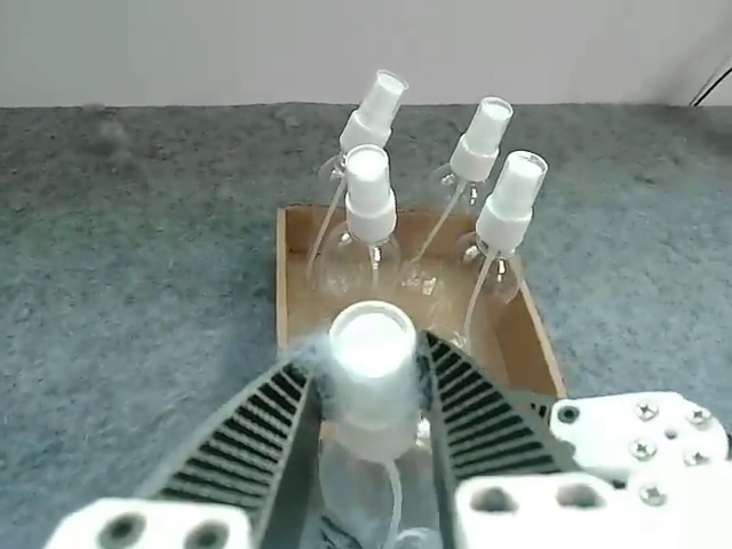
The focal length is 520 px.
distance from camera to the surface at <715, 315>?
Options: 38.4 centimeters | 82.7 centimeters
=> 38.4 centimeters
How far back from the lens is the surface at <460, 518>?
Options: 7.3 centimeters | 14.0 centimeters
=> 7.3 centimeters
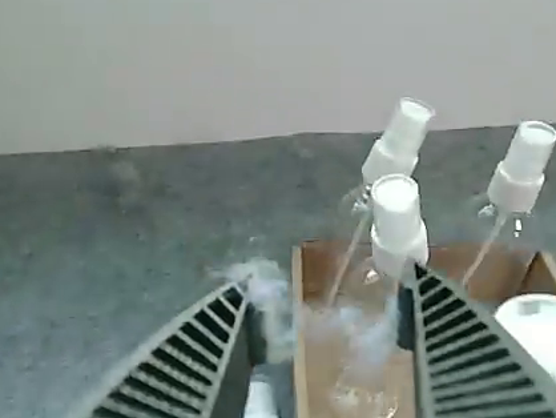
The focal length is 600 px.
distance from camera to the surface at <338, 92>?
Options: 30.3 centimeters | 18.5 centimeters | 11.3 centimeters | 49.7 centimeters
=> 49.7 centimeters
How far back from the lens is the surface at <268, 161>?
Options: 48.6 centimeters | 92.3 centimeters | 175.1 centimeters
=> 48.6 centimeters
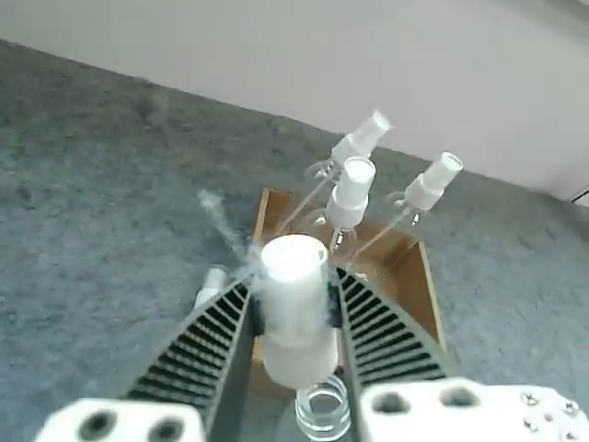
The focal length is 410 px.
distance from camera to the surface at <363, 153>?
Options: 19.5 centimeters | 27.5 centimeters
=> 27.5 centimeters
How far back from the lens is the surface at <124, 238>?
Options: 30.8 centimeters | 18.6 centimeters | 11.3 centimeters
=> 30.8 centimeters
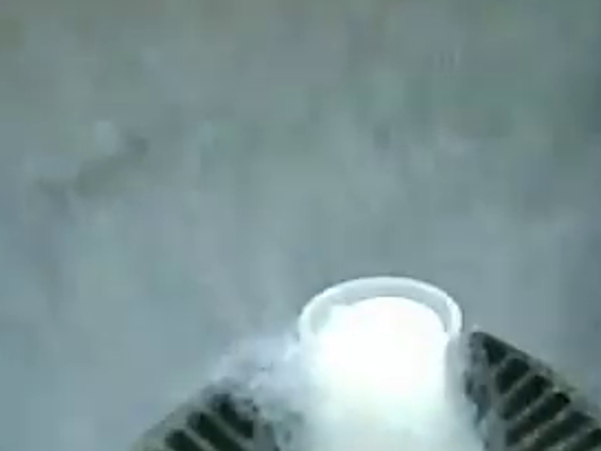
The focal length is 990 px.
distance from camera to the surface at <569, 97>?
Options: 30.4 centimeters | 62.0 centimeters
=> 30.4 centimeters
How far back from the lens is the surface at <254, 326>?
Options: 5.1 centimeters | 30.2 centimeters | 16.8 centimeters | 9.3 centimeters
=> 30.2 centimeters
